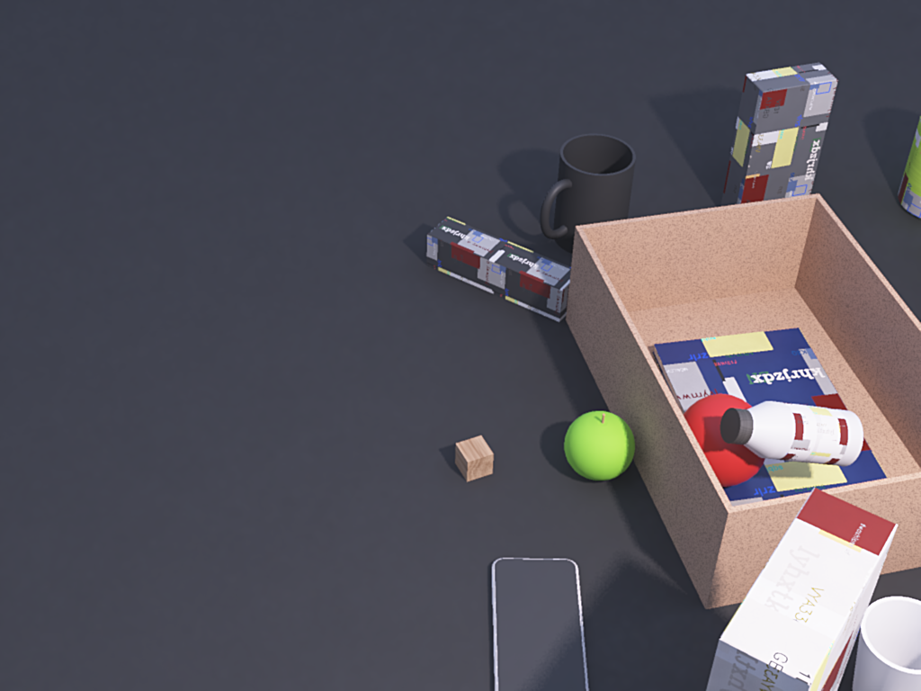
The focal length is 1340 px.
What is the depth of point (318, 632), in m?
1.088
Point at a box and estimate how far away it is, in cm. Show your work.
Location: (779, 134)
Endpoints: (736, 128), (822, 144)
Span in the image = √((822 − 736)² + (144 − 128)²) = 87 px
Physical span ≈ 9.9 cm
Distance = focal length × physical span / span in the image = 1340 × 9.9 / 87 = 152.5 cm
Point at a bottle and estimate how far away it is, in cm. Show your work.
Location: (795, 433)
Endpoints: (720, 424), (861, 440)
Span in the image = √((861 − 720)² + (440 − 424)²) = 142 px
Physical span ≈ 12.3 cm
Distance = focal length × physical span / span in the image = 1340 × 12.3 / 142 = 116.1 cm
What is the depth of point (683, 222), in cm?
133.5
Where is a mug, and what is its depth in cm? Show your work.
Location: (588, 189)
Endpoints: (570, 253), (609, 136)
Span in the image = √((609 − 570)² + (253 − 136)²) = 123 px
Physical span ≈ 13.3 cm
Distance = focal length × physical span / span in the image = 1340 × 13.3 / 123 = 144.9 cm
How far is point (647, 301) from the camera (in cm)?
139.4
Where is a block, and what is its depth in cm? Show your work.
Location: (474, 458)
Endpoints: (468, 440), (480, 476)
Span in the image = √((480 − 468)² + (476 − 440)²) = 38 px
Physical span ≈ 3.4 cm
Distance = focal length × physical span / span in the image = 1340 × 3.4 / 38 = 119.9 cm
